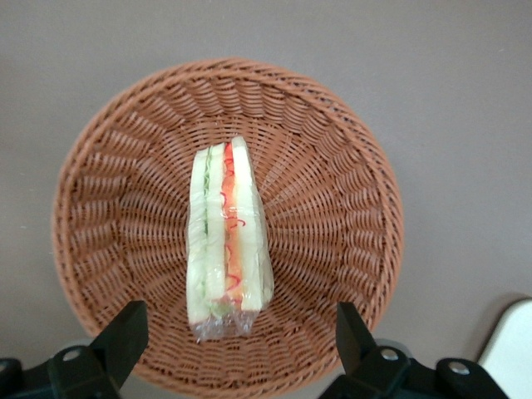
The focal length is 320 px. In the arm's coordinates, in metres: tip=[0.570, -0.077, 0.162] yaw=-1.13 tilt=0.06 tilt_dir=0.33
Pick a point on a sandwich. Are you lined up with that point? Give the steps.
Sandwich: pixel (227, 241)
Going straight down, the gripper lands at: (248, 280)
Gap right in the image ≈ -0.015 m
Gap up in the image ≈ 0.022 m
Image right, in the arm's axes = (cos(yaw), sin(yaw)) = (cos(-1.13), sin(-1.13)) = (0.427, -0.904)
Image up, in the arm's axes = (-sin(yaw), cos(yaw)) = (0.904, 0.427)
Move = gap right · image right + gap up · image up = -0.015 · (0.427, -0.904) + 0.022 · (0.904, 0.427) = (0.013, 0.023) m
New position = tip + move = (0.570, -0.077) + (0.013, 0.023) = (0.583, -0.054) m
Distance to move = √(0.013² + 0.023²) = 0.026 m
Lined up (within 0.02 m)? 0.026 ≥ 0.02, so no
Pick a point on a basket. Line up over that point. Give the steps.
Basket: pixel (332, 133)
Going straight down, the gripper lands at: (248, 280)
Gap right in the image ≈ 0.068 m
Gap up in the image ≈ 0.100 m
Image right, in the arm's axes = (cos(yaw), sin(yaw)) = (cos(-1.13), sin(-1.13)) = (0.427, -0.904)
Image up, in the arm's axes = (-sin(yaw), cos(yaw)) = (0.904, 0.427)
Move = gap right · image right + gap up · image up = 0.068 · (0.427, -0.904) + 0.100 · (0.904, 0.427) = (0.119, -0.019) m
New position = tip + move = (0.570, -0.077) + (0.119, -0.019) = (0.689, -0.096) m
Distance to move = √(0.119² + (-0.019)²) = 0.121 m
Lined up before the move (within 0.02 m)? 0.121 ≥ 0.02, so no
